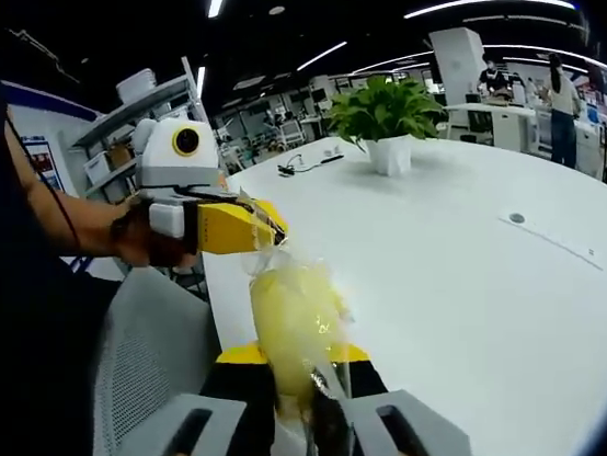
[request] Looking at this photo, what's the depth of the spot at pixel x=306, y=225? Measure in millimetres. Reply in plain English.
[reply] The distance from the camera to the spot at pixel x=306, y=225 is 576 mm.
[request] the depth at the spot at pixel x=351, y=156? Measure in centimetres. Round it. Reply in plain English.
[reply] From where the picture was taken, the spot at pixel x=351, y=156 is about 106 cm away.
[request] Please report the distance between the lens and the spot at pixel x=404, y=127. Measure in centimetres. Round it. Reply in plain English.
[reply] The spot at pixel x=404, y=127 sits 58 cm from the camera.
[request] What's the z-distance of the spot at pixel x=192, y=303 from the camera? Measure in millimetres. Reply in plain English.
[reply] In this image, the depth of the spot at pixel x=192, y=303 is roughly 374 mm.
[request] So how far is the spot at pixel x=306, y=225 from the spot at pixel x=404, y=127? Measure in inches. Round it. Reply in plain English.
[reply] The direct distance between the spot at pixel x=306, y=225 and the spot at pixel x=404, y=127 works out to 16 in.
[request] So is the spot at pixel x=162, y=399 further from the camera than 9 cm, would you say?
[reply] Yes.
